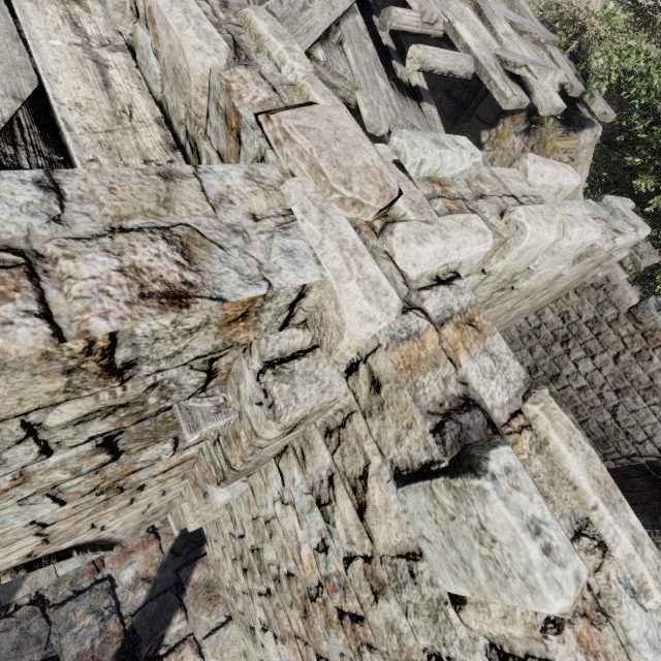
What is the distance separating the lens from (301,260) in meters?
1.21

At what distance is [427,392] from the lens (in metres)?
1.13

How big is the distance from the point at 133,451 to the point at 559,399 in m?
1.97

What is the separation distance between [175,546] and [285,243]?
698 cm

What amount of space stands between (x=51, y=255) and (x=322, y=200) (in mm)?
905

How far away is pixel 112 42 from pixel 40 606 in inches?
295

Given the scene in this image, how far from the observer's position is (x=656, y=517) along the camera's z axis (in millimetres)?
8898

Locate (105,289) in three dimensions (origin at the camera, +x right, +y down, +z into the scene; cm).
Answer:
(-61, -11, 90)

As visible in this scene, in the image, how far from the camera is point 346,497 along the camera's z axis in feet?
5.30

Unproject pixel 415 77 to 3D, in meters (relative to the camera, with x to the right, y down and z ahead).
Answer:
(1.73, -5.14, 6.72)

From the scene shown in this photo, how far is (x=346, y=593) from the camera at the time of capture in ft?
6.12

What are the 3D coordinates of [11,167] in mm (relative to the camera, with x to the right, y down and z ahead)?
(-1633, -834, 1694)

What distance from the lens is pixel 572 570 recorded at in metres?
0.85

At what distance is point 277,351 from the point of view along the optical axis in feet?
4.42

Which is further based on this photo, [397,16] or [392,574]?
[397,16]

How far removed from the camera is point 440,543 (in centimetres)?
109

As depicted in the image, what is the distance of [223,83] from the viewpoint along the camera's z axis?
159cm

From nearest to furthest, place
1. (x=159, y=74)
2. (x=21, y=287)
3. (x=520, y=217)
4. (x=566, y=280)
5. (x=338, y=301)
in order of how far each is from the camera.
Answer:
(x=21, y=287), (x=338, y=301), (x=520, y=217), (x=159, y=74), (x=566, y=280)

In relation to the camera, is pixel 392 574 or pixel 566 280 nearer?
pixel 392 574

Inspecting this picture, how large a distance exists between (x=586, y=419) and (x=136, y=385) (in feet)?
38.0

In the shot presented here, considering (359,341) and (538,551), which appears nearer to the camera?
(538,551)

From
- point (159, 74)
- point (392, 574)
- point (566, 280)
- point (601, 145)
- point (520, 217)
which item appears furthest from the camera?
point (601, 145)

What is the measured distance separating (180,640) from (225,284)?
286 inches
